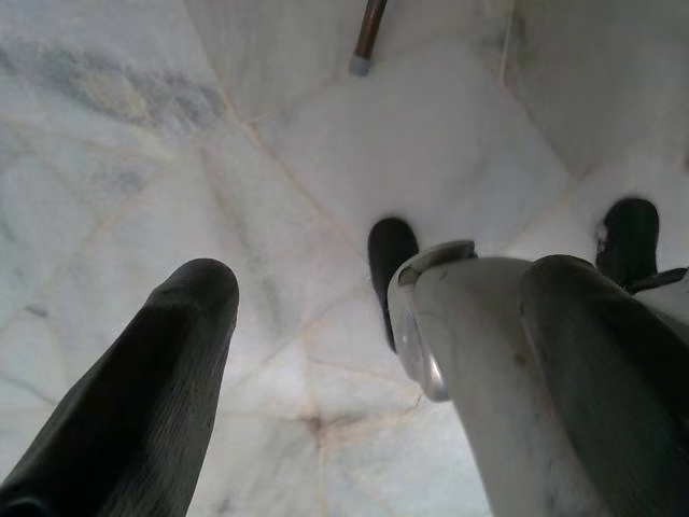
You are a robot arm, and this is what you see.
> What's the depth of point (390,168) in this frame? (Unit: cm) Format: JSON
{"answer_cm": 58.8}
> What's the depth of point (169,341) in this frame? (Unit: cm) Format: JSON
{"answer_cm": 6.9}
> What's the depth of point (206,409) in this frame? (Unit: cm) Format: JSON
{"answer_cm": 7.8}
